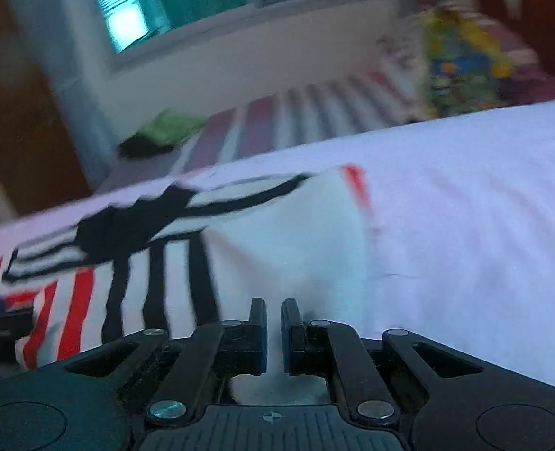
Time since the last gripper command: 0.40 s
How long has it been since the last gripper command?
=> 0.40 s
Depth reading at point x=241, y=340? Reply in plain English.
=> Approximately 0.3 feet.
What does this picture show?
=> A black gripper is in front of a white fabric item with black and red stripes on a pale surface, with more colourful fabric blurred in the background.
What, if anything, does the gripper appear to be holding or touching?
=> It appears to be at the white fabric with dark and red stripes, though whether it has a grip on it isn't clear.
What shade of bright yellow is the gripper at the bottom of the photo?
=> The gripper is black, not yellow.
